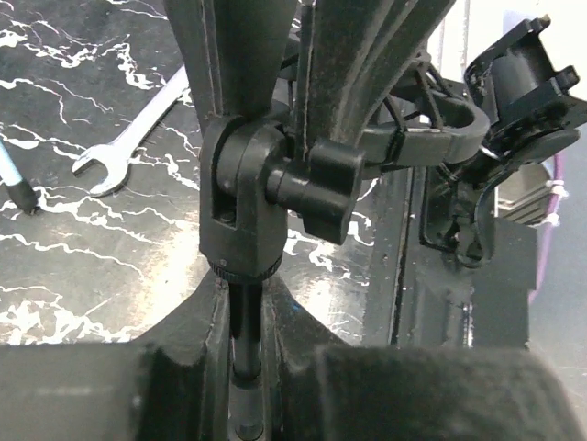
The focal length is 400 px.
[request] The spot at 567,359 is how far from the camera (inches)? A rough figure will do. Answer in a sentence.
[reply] The spot at 567,359 lies at roughly 15 in from the camera.
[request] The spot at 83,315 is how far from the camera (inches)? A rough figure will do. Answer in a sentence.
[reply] The spot at 83,315 lies at roughly 12 in from the camera.
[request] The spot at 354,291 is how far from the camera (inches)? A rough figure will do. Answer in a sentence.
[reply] The spot at 354,291 lies at roughly 14 in from the camera.
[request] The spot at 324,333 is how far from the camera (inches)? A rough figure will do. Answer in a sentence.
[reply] The spot at 324,333 lies at roughly 3 in from the camera.
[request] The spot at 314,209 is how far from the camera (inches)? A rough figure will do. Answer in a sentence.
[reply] The spot at 314,209 lies at roughly 3 in from the camera.
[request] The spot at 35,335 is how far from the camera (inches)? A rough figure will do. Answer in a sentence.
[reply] The spot at 35,335 lies at roughly 11 in from the camera.
